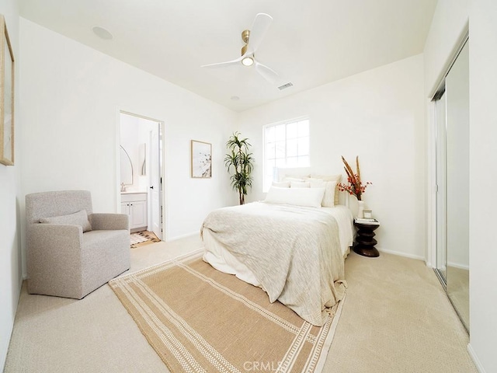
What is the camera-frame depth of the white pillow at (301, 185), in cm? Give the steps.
Opposite edges: (290, 184), (309, 184)
Real size parallel to the image plane: about 33.3 cm
Size in pixels = 309 - 290 = 19 px
Focal length: about 180 px
Distance = focal length * real size / size in pixels = 180 * 33.3 / 19 = 315.5 cm
